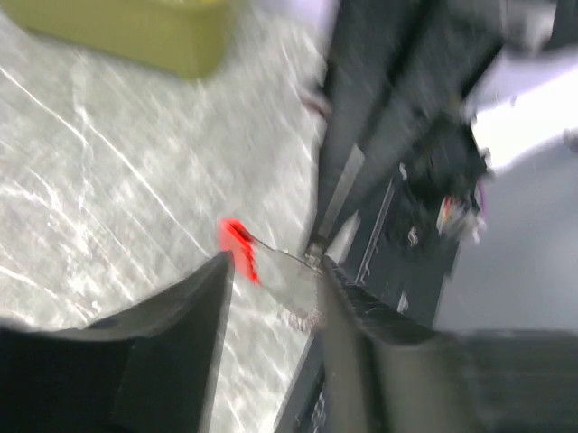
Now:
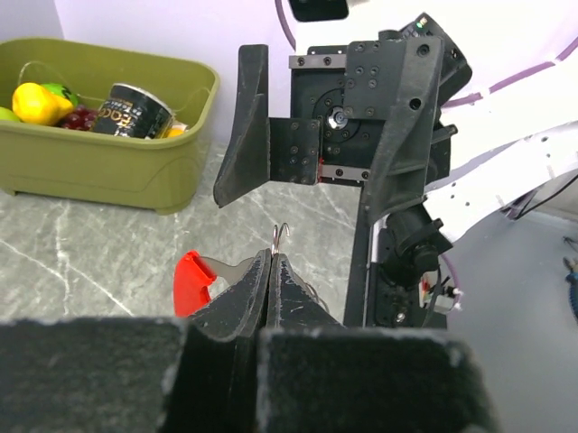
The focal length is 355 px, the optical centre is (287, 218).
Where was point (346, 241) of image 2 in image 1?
hidden
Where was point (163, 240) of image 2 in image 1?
[182, 109]
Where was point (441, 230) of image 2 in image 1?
[486, 159]
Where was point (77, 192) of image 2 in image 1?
[93, 39]
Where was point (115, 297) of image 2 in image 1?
[130, 163]
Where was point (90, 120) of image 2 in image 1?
out of view
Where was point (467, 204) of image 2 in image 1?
[525, 134]
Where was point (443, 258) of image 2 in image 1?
[478, 180]
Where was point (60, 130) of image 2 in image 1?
out of view
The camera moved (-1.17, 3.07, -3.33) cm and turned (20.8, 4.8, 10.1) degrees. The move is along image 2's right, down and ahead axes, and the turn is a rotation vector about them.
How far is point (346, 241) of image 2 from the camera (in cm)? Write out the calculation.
In image 1: hidden, so can't triangulate
Estimated depth ≈ 63.4 cm
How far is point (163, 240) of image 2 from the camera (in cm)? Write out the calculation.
In image 1: (182, 109)
Lens distortion: small
With the camera's turn undone = (182, 109) rotated by (-20.8, -4.8, -10.1) degrees = (147, 262)
Disparity in y = 262 - 240 = 22 px
Pixels from centre = 262 - 218 = 44 px
Depth = (focal length · move down - pixels from centre · move ahead) / disparity = (355 · 3.07 - 44 · (-3.33)) / 22 = (1089.85 - (-146.52)) / 22 = 1236.37 / 22 = 56.2 cm
